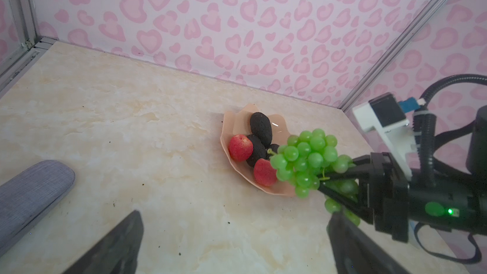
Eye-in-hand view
Does reaching the grapes near (306, 159) mean moving the hand left or right?
right
In which lateral direction, left or right, does the lilac case near (11, 202) sit relative to the gripper?
left
Approach-axis distance from fingertips to the grapes near (306, 159), please. Report lengths in inches.
approx. 6.7 inches
Along the approach vector, what's the offset from the TCP to the lilac case near (11, 202) in inches?
approx. 4.6 inches
